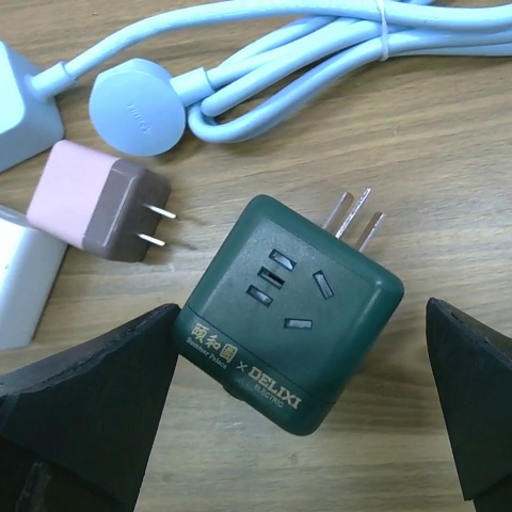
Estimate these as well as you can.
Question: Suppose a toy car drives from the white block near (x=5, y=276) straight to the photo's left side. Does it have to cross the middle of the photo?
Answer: no

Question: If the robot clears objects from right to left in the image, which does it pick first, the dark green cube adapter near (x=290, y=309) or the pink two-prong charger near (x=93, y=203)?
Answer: the dark green cube adapter

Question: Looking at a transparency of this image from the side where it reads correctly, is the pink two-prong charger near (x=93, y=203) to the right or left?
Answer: left

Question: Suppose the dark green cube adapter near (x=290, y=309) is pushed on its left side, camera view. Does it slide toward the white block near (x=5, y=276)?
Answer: no

